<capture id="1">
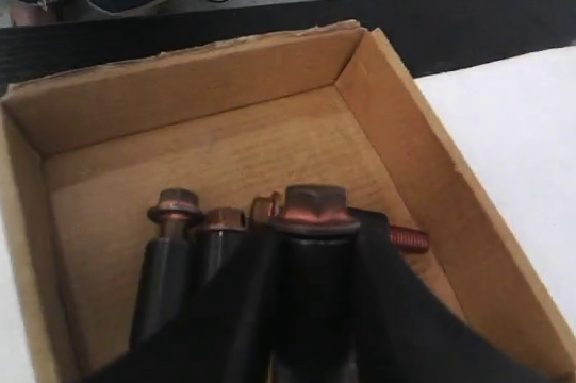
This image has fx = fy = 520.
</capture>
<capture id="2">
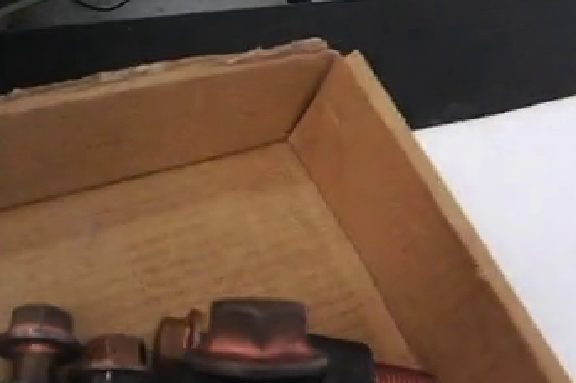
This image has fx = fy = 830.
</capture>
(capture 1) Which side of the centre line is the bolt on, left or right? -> left
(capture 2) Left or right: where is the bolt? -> left
